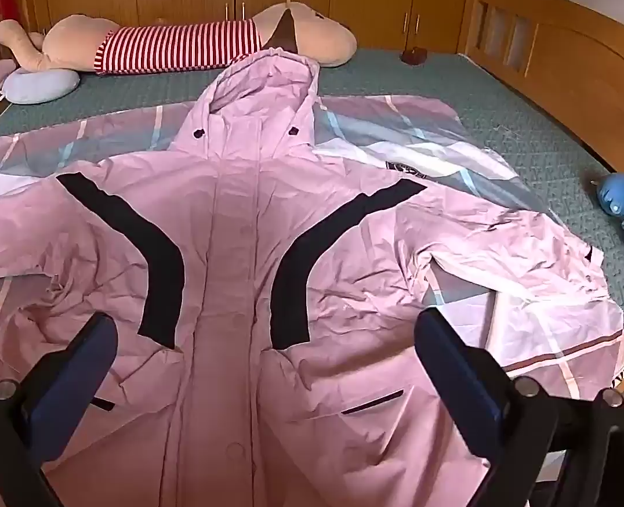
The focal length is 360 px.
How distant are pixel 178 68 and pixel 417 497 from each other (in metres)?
1.189

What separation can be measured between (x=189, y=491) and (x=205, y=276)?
0.855 ft

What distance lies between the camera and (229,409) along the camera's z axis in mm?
315

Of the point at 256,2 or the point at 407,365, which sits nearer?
the point at 407,365

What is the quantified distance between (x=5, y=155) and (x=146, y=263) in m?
0.594

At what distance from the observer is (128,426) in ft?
0.909

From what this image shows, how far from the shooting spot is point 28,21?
31.76 inches

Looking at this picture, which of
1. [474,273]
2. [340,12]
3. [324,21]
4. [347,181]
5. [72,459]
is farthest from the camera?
[340,12]

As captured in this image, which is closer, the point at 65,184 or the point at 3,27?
the point at 65,184

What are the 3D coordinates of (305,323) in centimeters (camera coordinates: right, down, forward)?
(-0.6, 7.8, 39.3)

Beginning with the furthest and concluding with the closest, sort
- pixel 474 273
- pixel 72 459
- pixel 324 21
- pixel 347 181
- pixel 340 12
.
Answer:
pixel 340 12 → pixel 324 21 → pixel 347 181 → pixel 474 273 → pixel 72 459

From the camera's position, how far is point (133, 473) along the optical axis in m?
0.250

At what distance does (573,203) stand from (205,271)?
81.3cm

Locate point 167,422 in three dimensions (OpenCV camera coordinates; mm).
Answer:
(-130, 164, 292)

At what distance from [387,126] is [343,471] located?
73.8 cm

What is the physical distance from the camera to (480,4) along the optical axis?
3.971 feet

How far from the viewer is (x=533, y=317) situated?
45.4cm

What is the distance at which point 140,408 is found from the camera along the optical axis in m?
0.286

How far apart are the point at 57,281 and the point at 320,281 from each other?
0.339m

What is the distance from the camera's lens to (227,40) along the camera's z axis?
37.32 inches

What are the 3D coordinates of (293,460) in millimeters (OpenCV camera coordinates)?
(-11, 188, 284)

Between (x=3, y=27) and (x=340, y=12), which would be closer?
(x=3, y=27)

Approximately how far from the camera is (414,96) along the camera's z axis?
1006mm
